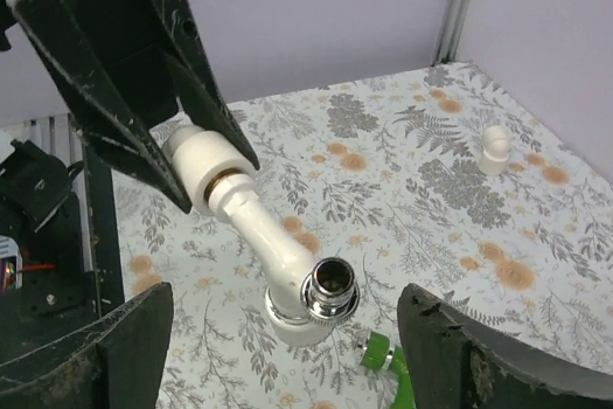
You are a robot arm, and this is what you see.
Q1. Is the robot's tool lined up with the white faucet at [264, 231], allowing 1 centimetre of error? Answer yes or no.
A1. no

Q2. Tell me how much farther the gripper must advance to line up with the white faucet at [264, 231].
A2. 5.6 centimetres

